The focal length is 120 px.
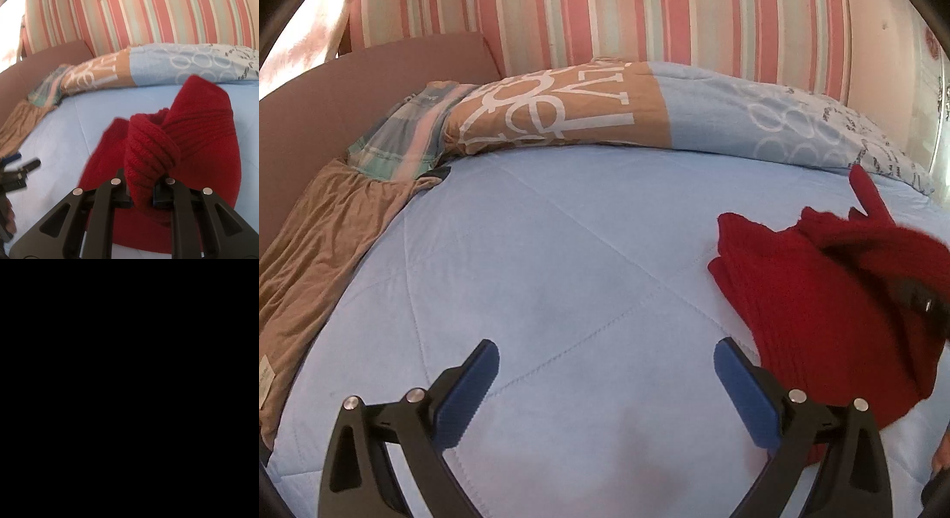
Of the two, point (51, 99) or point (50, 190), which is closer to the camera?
point (50, 190)

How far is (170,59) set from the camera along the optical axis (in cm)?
45.1

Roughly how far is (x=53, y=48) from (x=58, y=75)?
44.2cm

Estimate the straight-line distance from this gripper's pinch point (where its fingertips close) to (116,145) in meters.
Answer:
0.131

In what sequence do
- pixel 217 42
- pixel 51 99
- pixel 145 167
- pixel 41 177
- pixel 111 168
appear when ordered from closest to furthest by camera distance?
pixel 145 167 → pixel 111 168 → pixel 41 177 → pixel 51 99 → pixel 217 42

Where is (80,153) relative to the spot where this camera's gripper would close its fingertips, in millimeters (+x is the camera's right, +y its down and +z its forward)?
(-144, 29, 177)

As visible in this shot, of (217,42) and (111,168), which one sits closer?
(111,168)

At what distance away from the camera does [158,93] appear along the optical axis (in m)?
0.454

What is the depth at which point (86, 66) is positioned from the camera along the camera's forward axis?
0.657 m

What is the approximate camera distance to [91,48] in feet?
4.530

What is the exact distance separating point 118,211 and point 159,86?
1.650ft

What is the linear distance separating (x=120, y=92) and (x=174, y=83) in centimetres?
24.9

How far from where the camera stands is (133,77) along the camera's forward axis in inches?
20.80

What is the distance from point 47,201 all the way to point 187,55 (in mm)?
703

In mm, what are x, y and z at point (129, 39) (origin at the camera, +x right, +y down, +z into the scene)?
(-21, -1075, 1188)

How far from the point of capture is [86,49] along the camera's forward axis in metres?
1.338

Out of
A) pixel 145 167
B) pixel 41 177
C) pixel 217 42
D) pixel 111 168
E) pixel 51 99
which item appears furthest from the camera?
pixel 217 42

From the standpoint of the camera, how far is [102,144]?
0.259 m

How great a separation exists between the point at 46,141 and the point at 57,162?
0.575 ft

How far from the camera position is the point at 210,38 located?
2.796 feet

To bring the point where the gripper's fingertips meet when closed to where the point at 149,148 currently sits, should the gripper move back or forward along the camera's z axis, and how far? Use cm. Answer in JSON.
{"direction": "back", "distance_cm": 5.7}

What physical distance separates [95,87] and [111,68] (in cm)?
15.7

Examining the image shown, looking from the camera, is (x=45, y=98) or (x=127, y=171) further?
(x=45, y=98)

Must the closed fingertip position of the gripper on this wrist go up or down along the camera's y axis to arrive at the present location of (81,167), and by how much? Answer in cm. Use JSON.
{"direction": "down", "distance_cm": 5.4}

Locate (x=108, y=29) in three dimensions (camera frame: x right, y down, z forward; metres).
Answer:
(-0.299, -1.241, 1.151)

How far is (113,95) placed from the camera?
0.566 m

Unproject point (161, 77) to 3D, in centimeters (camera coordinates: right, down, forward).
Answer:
(13.5, -22.2, 48.5)
